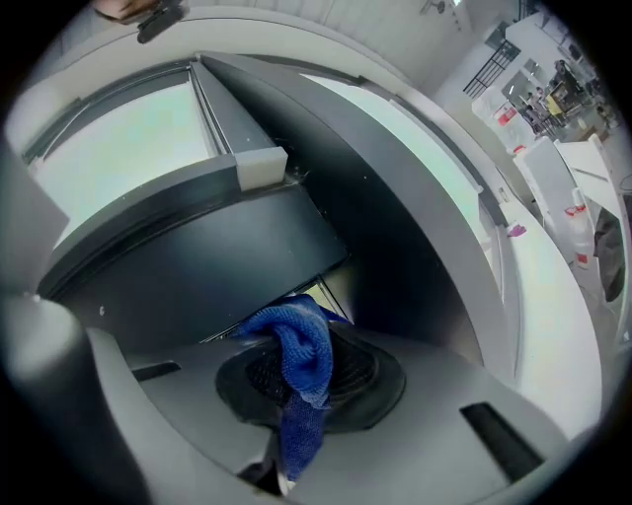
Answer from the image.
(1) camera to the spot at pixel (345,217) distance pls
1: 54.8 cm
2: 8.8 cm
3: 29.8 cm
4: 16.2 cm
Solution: 2
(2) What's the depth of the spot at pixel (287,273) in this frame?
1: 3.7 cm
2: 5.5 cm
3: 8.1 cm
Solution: 3
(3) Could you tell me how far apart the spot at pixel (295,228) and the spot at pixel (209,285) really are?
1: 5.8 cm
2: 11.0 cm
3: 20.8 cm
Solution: 1
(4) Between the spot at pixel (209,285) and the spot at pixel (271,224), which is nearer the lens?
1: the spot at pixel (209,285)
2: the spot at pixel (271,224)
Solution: 1
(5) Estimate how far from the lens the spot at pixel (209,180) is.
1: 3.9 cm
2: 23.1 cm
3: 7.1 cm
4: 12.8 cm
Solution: 3
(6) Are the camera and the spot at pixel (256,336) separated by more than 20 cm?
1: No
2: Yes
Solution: 1
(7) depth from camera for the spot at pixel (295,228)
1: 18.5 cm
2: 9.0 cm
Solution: 2
